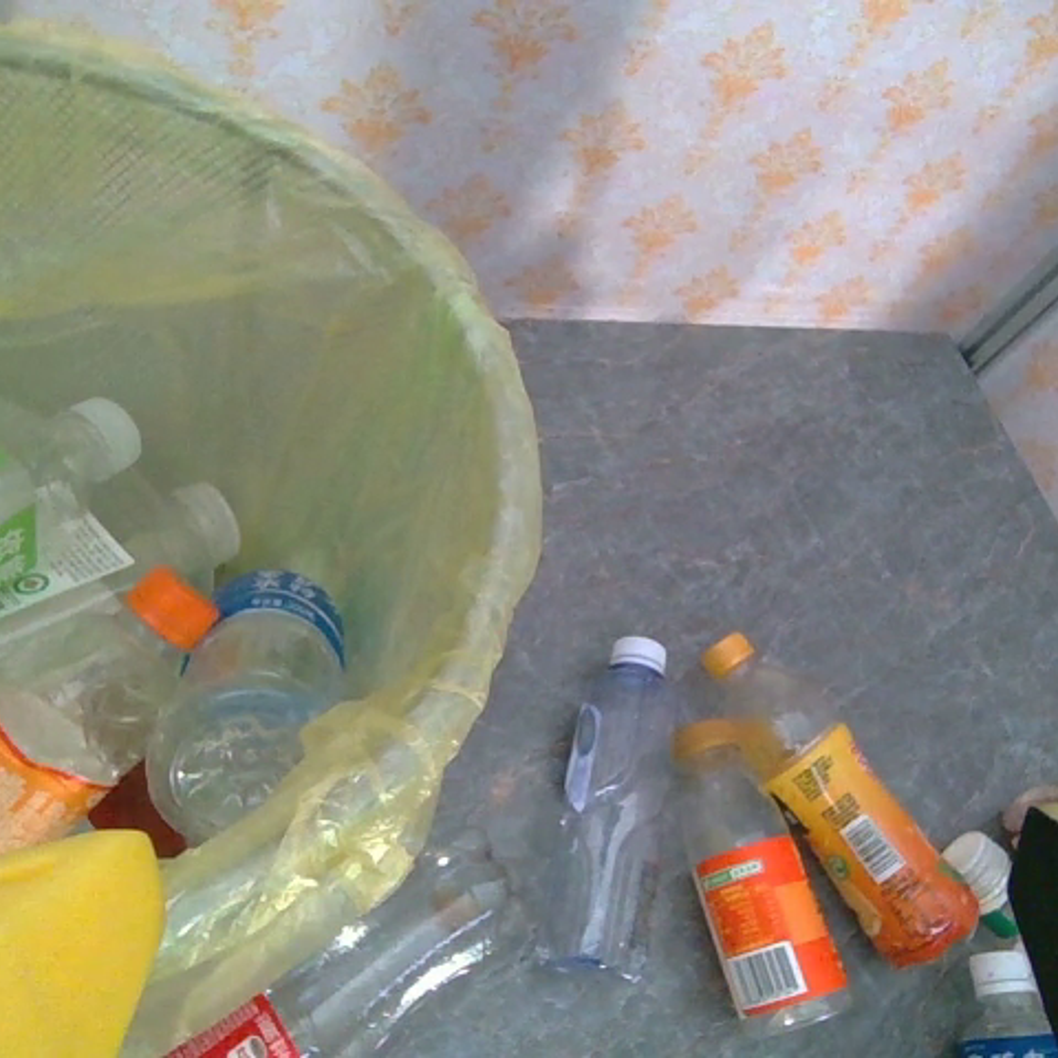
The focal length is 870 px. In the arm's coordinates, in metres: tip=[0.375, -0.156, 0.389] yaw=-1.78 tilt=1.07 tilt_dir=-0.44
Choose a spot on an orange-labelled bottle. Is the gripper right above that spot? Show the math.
Orange-labelled bottle: at (913, 904)
Spot straight below the gripper: (282, 1027)
Gap right in the picture ≈ 0.315 m
Gap up in the picture ≈ 0.062 m
Picture right, in the arm's axes = (cos(yaw), sin(yaw)) = (cos(-1.78), sin(-1.78)) = (-0.208, -0.978)
Picture up, in the arm's axes = (-sin(yaw), cos(yaw)) = (0.978, -0.208)
Move = gap right × picture right + gap up × picture up = 0.315 × (-0.208, -0.978) + 0.062 × (0.978, -0.208) = (-0.005, -0.321) m
Target = tip + move = (0.375, -0.156) + (-0.005, -0.321) = (0.370, -0.477) m
Distance to move = √((-0.005)² + (-0.321)²) = 0.321 m
Lined up (within 0.02 m)? 0.321 ≥ 0.02, so no
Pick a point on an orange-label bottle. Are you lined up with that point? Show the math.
Orange-label bottle: at (770, 935)
Spot straight below the gripper: (282, 1027)
Gap right in the picture ≈ 0.224 m
Gap up in the picture ≈ 0.042 m
Picture right, in the arm's axes = (cos(yaw), sin(yaw)) = (cos(-1.78), sin(-1.78)) = (-0.208, -0.978)
Picture up, in the arm's axes = (-sin(yaw), cos(yaw)) = (0.978, -0.208)
Move = gap right × picture right + gap up × picture up = 0.224 × (-0.208, -0.978) + 0.042 × (0.978, -0.208) = (-0.006, -0.228) m
Target = tip + move = (0.375, -0.156) + (-0.006, -0.228) = (0.369, -0.384) m
Distance to move = √((-0.006)² + (-0.228)²) = 0.228 m
Lined up (within 0.02 m)? 0.228 ≥ 0.02, so no
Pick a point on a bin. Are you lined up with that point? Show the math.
Bin: at (100, 225)
Spot straight below the gripper: (282, 1027)
Gap right in the picture ≈ -0.119 m
Gap up in the picture ≈ 0.226 m
Picture right, in the arm's axes = (cos(yaw), sin(yaw)) = (cos(-1.78), sin(-1.78)) = (-0.208, -0.978)
Picture up, in the arm's axes = (-sin(yaw), cos(yaw)) = (0.978, -0.208)
Move = gap right × picture right + gap up × picture up = -0.119 × (-0.208, -0.978) + 0.226 × (0.978, -0.208) = (0.246, 0.069) m
Target = tip + move = (0.375, -0.156) + (0.246, 0.069) = (0.621, -0.087) m
Distance to move = √(0.246² + 0.069²) = 0.255 m
Lined up (within 0.02 m)? 0.255 ≥ 0.02, so no
